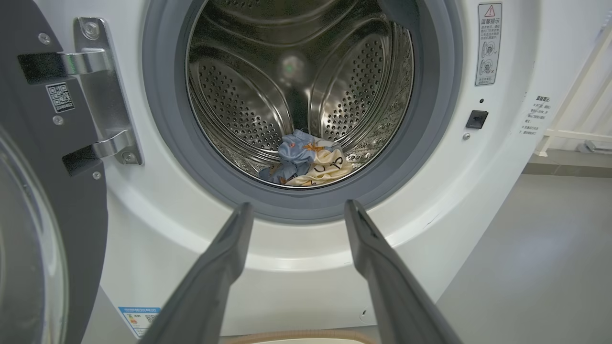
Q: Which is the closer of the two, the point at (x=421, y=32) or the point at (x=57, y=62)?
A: The point at (x=57, y=62).
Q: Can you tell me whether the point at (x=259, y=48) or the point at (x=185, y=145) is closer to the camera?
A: The point at (x=185, y=145).
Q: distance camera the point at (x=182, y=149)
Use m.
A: 0.248 meters.
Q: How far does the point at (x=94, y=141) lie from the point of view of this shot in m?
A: 0.197 meters.
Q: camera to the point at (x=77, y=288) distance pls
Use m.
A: 0.185 meters.
